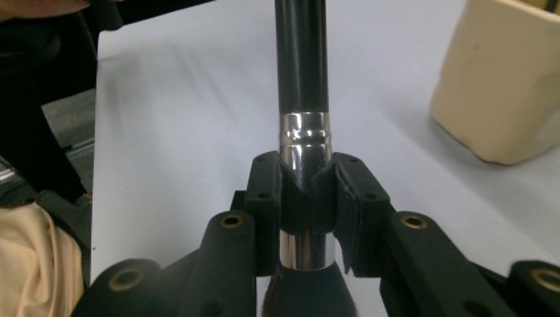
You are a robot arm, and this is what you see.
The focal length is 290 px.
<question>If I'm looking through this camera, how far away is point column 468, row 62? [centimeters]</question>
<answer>approx. 19.3 cm</answer>
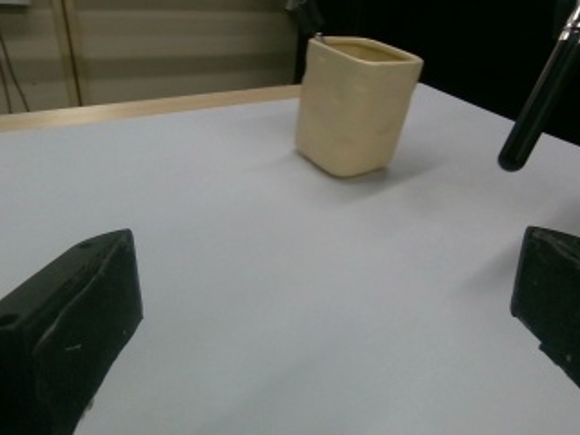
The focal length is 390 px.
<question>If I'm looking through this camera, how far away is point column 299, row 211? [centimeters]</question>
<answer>approx. 32.1 cm</answer>
